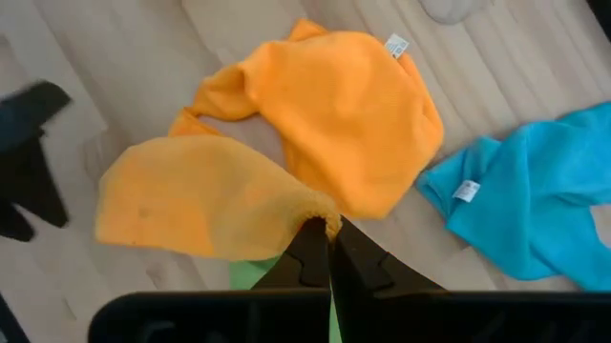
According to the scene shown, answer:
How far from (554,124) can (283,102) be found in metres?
0.293

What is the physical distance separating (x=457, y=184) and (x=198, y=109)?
0.293 m

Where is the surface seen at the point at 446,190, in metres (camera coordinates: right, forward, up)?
(0.153, 0.332, -0.018)

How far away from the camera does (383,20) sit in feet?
1.141

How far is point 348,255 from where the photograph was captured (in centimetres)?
7.5

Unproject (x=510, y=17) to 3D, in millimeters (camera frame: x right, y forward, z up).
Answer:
(237, 351, 179)

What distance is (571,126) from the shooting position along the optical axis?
33.5cm

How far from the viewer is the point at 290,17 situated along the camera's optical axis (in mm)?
345

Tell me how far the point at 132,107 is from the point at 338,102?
0.745 ft

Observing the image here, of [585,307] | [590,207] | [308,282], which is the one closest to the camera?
[585,307]

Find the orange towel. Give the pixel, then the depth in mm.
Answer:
(315, 211), 104 mm

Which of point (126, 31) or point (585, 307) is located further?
point (126, 31)

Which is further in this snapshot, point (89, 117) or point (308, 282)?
point (89, 117)

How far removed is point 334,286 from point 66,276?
37.4 centimetres

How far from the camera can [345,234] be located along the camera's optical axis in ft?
0.285

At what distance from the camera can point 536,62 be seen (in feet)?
1.152

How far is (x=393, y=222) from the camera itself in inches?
13.56

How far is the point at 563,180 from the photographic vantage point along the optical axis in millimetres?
305
